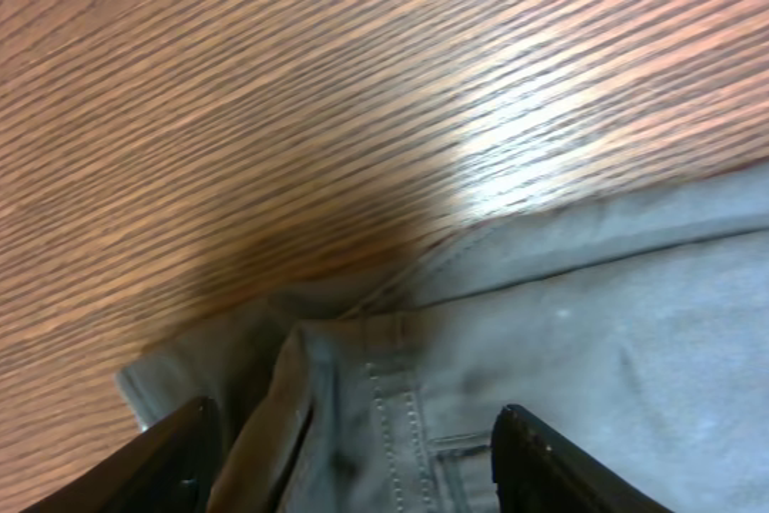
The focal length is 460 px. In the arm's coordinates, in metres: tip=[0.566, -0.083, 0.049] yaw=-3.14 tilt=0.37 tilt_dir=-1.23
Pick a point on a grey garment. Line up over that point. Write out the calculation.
Grey garment: at (588, 319)
Where the gripper would land: (377, 354)
Error right in the image ≈ 0.061 m
Error up in the image ≈ 0.012 m
Image right, in the arm's axes = (cos(yaw), sin(yaw)) = (cos(-3.14), sin(-3.14)) = (-1.000, -0.002)
Image up, in the arm's axes = (-sin(yaw), cos(yaw)) = (0.002, -1.000)
Move = error right * image right + error up * image up = 0.061 * (-1.000, -0.002) + 0.012 * (0.002, -1.000) = (-0.061, -0.012) m
New position = tip + move = (0.566, -0.083) + (-0.061, -0.012) = (0.505, -0.095) m
Length of the move = sqrt((-0.061)^2 + (-0.012)^2) = 0.062 m
Lined up before moving (within 0.02 m)? 0.062 >= 0.02, so no
